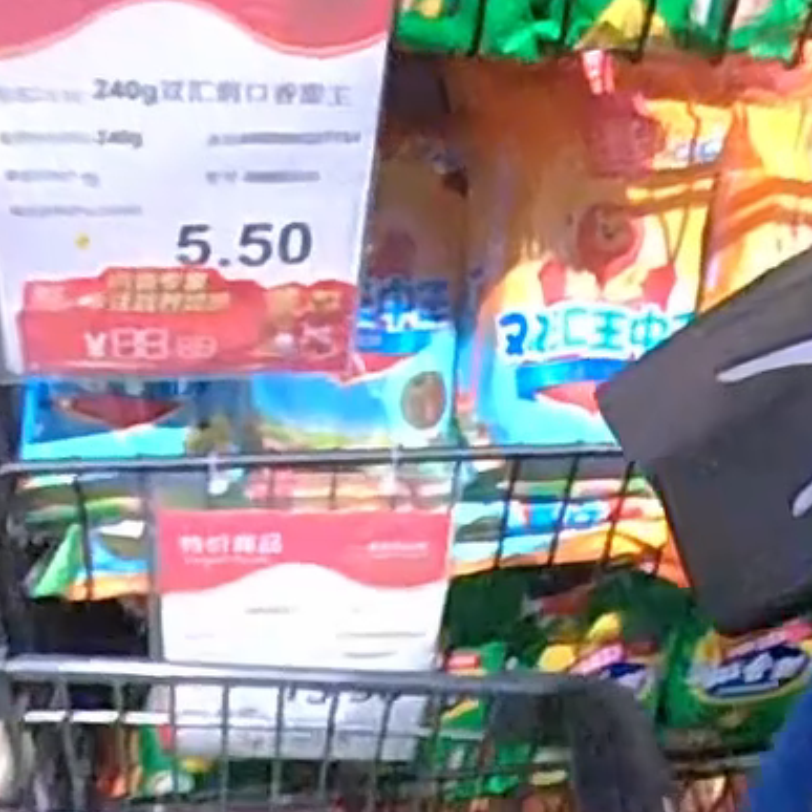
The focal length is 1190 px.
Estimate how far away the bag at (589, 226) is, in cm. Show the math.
Edge pixels: (589, 51), (589, 446)
Physical span ≈ 19.2 cm
Span in the image = 446 − 51 = 395 px
Distance = focal length × physical span / span in the image = 1190 × 19.2 / 395 = 57.8 cm
